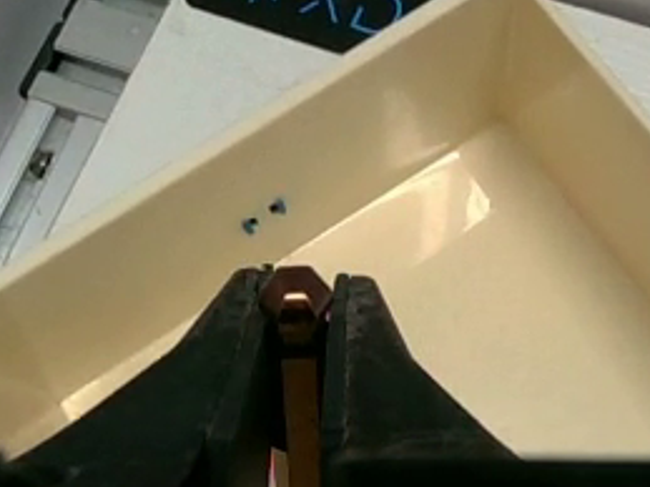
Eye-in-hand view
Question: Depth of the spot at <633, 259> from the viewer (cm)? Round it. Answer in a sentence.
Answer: Seen from the camera, the spot at <633, 259> lies at a depth of 24 cm.

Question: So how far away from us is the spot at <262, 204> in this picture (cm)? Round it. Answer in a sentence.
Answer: The camera sees the spot at <262, 204> at a depth of 23 cm.

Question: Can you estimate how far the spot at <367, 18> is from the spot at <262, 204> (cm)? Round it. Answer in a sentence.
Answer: The estimated distance from the spot at <367, 18> to the spot at <262, 204> is 9 cm.

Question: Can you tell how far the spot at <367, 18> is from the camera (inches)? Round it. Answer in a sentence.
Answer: The spot at <367, 18> has a depth from the camera of 11 in.

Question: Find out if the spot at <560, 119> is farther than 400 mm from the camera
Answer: No

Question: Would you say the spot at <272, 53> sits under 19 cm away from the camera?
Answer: No

